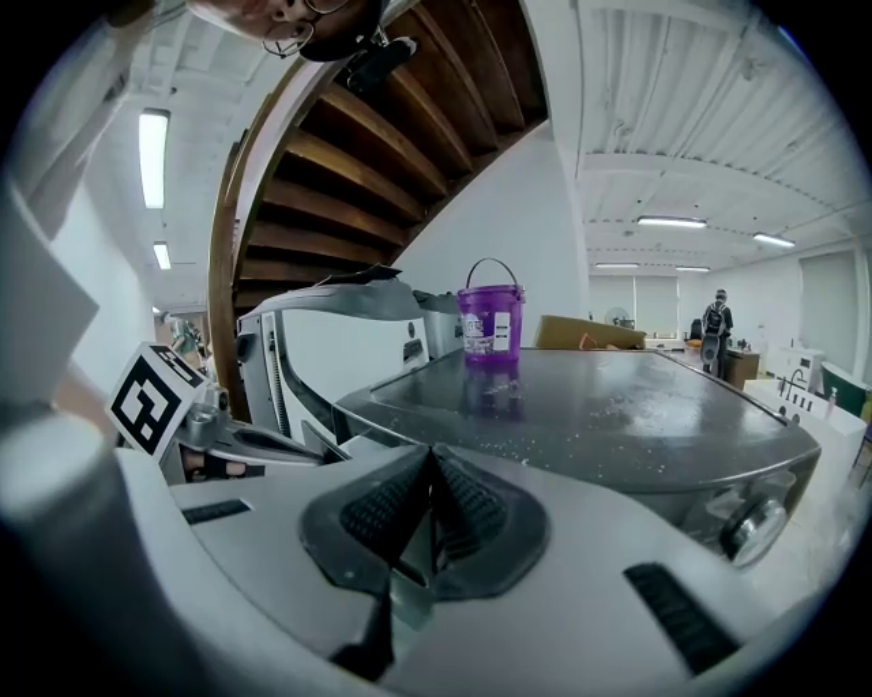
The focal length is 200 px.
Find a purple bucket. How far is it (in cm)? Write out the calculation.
Position in the image: (488, 308)
Endpoints: (461, 310), (521, 310)
Size in pixels = 521 - 461 = 60 px
Real size ≈ 13.7 cm
Depth = focal length × real size / size in pixels = 200 × 13.7 / 60 = 45.7 cm
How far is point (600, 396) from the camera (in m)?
0.23
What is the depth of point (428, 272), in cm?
166.9
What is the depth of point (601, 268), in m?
4.48
